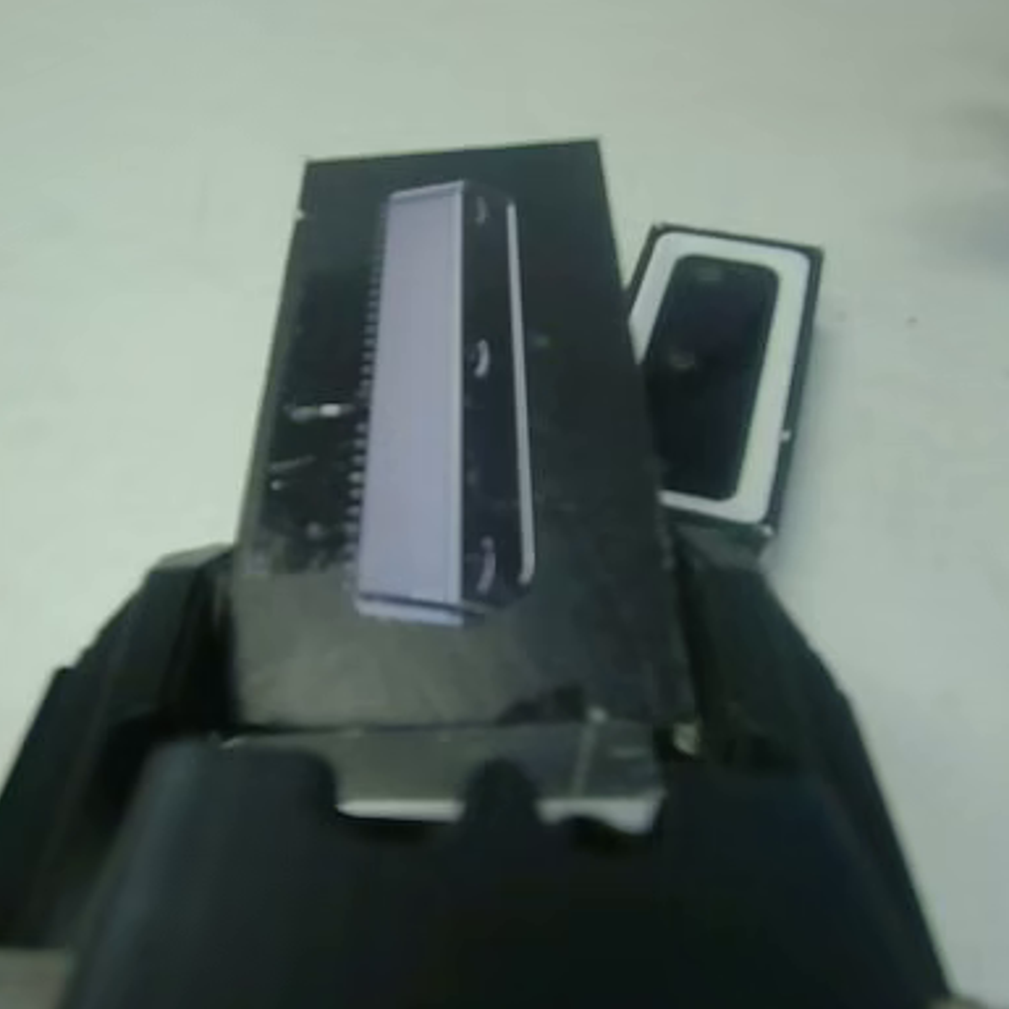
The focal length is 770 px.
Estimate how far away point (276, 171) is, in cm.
29.5
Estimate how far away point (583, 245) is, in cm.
12.2
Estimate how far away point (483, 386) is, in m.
0.107
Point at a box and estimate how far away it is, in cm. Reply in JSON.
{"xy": [452, 562], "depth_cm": 9.3}
